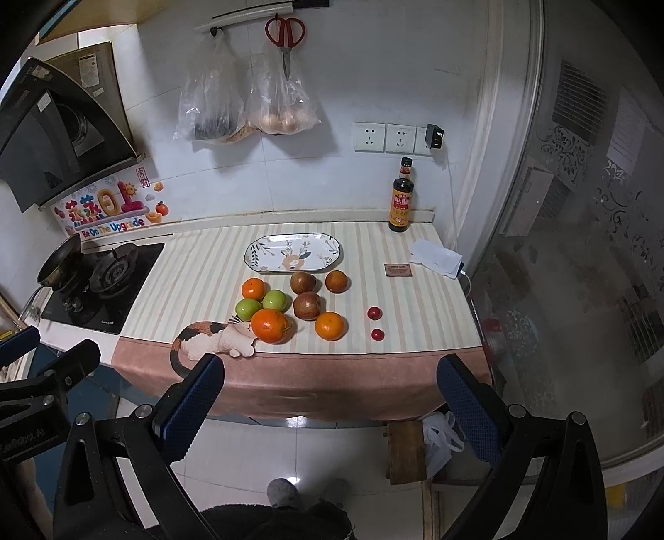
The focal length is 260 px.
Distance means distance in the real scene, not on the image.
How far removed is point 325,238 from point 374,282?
204mm

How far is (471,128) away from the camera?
53.5cm

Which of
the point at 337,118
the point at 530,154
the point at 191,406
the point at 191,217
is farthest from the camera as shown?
the point at 191,217

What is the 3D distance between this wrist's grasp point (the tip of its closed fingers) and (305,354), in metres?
0.425

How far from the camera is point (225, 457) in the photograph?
0.970 metres

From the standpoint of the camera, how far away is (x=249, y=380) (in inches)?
19.41

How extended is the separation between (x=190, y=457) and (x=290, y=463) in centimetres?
53.9

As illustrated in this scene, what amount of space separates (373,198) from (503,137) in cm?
45.3

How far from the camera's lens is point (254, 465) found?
955 mm

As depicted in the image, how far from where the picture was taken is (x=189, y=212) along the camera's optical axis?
2.631 ft

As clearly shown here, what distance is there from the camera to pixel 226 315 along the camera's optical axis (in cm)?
60.5

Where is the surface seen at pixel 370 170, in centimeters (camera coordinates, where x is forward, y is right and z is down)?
(71.2, 11.8, -33.6)

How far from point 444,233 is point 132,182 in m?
1.124

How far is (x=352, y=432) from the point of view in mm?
1072

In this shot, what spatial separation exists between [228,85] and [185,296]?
57.0 centimetres

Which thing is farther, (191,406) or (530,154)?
(530,154)

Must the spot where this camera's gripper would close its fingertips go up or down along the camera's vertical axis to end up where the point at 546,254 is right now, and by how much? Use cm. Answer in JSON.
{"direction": "up", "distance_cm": 10.2}

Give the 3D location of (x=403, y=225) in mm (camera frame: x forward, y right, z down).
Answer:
(782, 230, -182)

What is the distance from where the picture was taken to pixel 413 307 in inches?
23.93

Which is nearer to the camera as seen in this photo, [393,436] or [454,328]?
[454,328]

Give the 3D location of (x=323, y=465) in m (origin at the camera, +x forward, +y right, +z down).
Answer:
(0.962, -0.032, 0.838)

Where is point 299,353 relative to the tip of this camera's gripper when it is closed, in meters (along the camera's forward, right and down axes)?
(0.407, -0.068, 0.115)

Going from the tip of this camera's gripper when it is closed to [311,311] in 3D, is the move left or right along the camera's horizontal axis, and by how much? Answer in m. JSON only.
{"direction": "left", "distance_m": 0.043}

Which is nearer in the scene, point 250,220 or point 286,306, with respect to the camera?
point 286,306

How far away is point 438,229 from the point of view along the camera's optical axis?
838mm

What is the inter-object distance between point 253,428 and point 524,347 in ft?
3.889

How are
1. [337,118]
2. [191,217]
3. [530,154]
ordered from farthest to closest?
1. [191,217]
2. [337,118]
3. [530,154]
